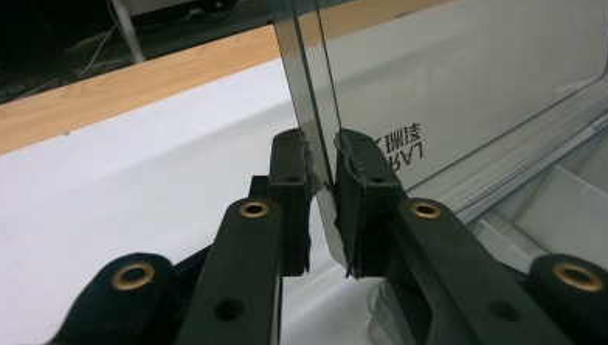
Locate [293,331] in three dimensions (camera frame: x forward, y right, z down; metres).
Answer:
(0.135, -0.004, 0.064)

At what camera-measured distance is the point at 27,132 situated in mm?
246

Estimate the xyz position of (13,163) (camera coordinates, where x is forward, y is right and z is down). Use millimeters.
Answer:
(197, -175, -5)

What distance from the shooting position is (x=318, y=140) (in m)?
0.11

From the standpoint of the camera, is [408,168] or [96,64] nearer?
[408,168]

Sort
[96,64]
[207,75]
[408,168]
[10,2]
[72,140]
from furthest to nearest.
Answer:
[96,64]
[10,2]
[207,75]
[72,140]
[408,168]

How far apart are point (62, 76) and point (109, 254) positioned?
153.4 cm

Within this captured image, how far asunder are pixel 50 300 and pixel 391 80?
0.17 m

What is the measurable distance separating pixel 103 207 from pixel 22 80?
1640 mm

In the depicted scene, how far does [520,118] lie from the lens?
16.2 cm

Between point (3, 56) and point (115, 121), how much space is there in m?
1.54

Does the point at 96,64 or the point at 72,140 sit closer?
the point at 72,140

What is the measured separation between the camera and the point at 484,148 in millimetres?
154

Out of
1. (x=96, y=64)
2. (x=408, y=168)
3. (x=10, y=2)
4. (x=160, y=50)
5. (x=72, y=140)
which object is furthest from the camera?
(x=160, y=50)

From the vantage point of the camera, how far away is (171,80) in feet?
0.96

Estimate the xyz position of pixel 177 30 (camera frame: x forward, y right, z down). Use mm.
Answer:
(1787, -679, -763)

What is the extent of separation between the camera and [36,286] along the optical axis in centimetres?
14.6

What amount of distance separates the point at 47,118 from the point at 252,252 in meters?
0.28

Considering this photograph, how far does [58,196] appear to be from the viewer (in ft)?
0.59

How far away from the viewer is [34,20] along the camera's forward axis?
113.4cm

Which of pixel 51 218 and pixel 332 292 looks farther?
pixel 51 218

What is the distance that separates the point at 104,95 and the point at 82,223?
15.1cm

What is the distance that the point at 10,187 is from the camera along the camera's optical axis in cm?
18.5
